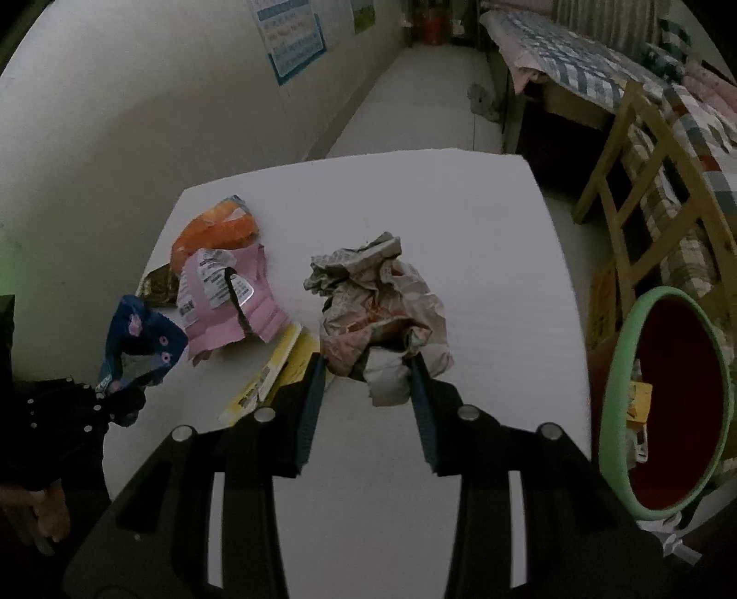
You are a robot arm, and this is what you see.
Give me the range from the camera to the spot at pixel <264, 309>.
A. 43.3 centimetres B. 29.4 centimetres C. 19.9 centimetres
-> C.
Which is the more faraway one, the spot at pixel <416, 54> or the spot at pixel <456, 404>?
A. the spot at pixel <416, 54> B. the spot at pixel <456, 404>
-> A.
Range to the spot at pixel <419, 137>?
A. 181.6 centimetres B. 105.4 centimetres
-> B.
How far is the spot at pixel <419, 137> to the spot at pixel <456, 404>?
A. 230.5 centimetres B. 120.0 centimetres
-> B.
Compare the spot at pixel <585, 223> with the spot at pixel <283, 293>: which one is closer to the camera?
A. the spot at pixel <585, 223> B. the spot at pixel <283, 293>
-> B.
